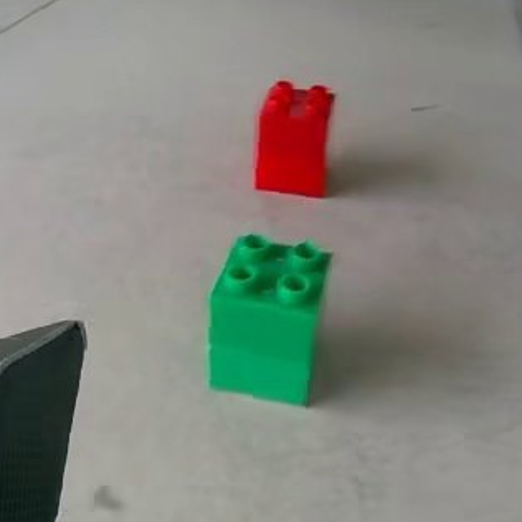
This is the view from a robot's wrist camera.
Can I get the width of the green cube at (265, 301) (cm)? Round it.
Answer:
3 cm.
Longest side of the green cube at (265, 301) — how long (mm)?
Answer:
49 mm.
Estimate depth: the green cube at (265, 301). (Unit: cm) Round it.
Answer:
19 cm.
